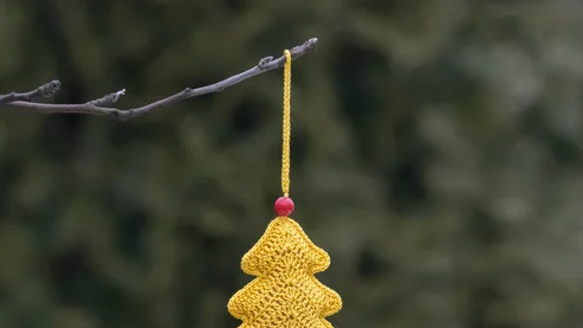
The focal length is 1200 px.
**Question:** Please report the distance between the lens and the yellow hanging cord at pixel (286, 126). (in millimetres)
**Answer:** 587 mm

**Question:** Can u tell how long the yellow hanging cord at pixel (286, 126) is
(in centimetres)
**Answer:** 7.1 cm

